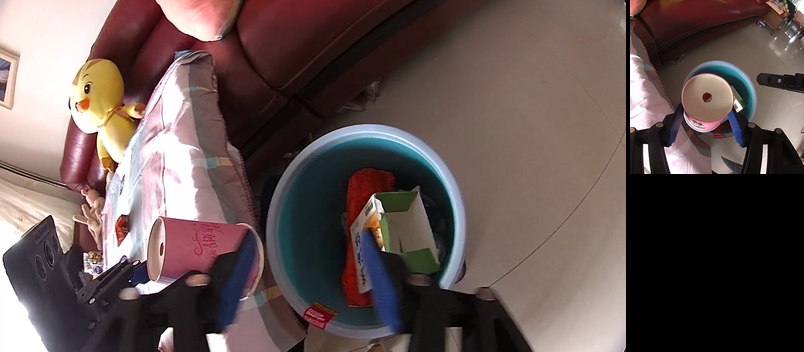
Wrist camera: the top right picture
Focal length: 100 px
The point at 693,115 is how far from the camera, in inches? approximately 3.4 in
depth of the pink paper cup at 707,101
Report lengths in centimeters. approximately 10.0 cm
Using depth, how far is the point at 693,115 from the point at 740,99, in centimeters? approximately 23.6 cm
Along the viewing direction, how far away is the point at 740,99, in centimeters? approximately 30.1 cm
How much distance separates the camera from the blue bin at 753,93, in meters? approximately 0.309 m
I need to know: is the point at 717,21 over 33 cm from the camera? yes
